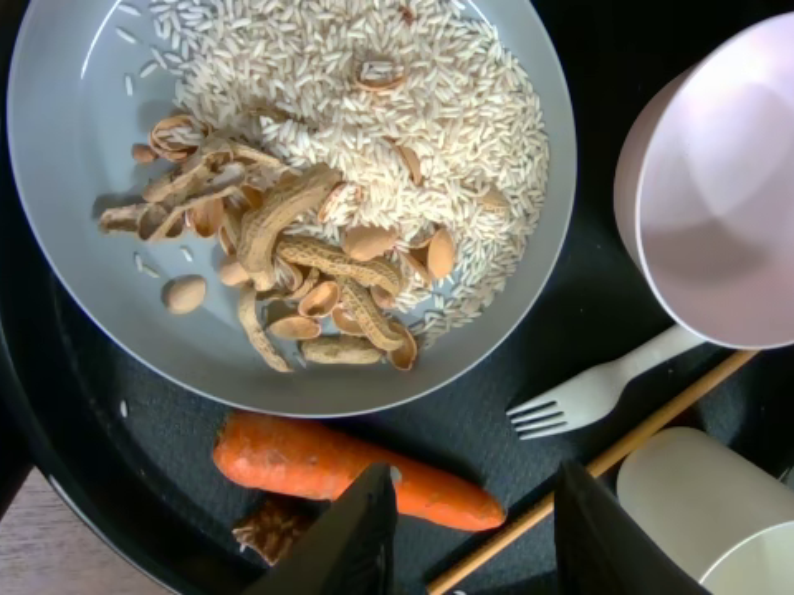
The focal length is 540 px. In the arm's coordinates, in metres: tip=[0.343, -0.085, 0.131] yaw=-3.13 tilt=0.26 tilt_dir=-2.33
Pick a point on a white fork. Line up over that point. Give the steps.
White fork: pixel (579, 402)
Spot straight below the gripper: (419, 296)
Offset right in the image ≈ 0.071 m
Offset up in the image ≈ -0.053 m
Image right, in the arm's axes = (cos(yaw), sin(yaw)) = (cos(-3.13), sin(-3.13)) = (-1.000, -0.012)
Image up, in the arm's axes = (-sin(yaw), cos(yaw)) = (0.012, -1.000)
Move = offset right * image right + offset up * image up = 0.071 * (-1.000, -0.012) + (-0.053) * (0.012, -1.000) = (-0.072, 0.052) m
Goal = tip + move = (0.343, -0.085) + (-0.072, 0.052) = (0.271, -0.033) m
Distance to move = sqrt((-0.072)^2 + 0.052^2) = 0.089 m
Already lined up (within 0.02 m)? 0.089 >= 0.02, so no
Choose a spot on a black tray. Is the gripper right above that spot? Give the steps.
Black tray: pixel (126, 465)
Spot straight below the gripper: (419, 296)
Offset right in the image ≈ -0.124 m
Offset up in the image ≈ -0.071 m
Image right, in the arm's axes = (cos(yaw), sin(yaw)) = (cos(-3.13), sin(-3.13)) = (-1.000, -0.012)
Image up, in the arm's axes = (-sin(yaw), cos(yaw)) = (0.012, -1.000)
Move = offset right * image right + offset up * image up = -0.124 * (-1.000, -0.012) + (-0.071) * (0.012, -1.000) = (0.123, 0.072) m
Goal = tip + move = (0.343, -0.085) + (0.123, 0.072) = (0.466, -0.013) m
Distance to move = sqrt(0.123^2 + 0.072^2) = 0.143 m
Lined up (within 0.02 m)? 0.143 >= 0.02, so no
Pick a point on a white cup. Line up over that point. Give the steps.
White cup: pixel (740, 531)
Spot straight below the gripper: (419, 296)
Offset right in the image ≈ 0.110 m
Offset up in the image ≈ -0.075 m
Image right, in the arm's axes = (cos(yaw), sin(yaw)) = (cos(-3.13), sin(-3.13)) = (-1.000, -0.012)
Image up, in the arm's axes = (-sin(yaw), cos(yaw)) = (0.012, -1.000)
Move = offset right * image right + offset up * image up = 0.110 * (-1.000, -0.012) + (-0.075) * (0.012, -1.000) = (-0.111, 0.074) m
Goal = tip + move = (0.343, -0.085) + (-0.111, 0.074) = (0.232, -0.011) m
Distance to move = sqrt((-0.111)^2 + 0.074^2) = 0.133 m
Already lined up (within 0.02 m)? 0.133 >= 0.02, so no
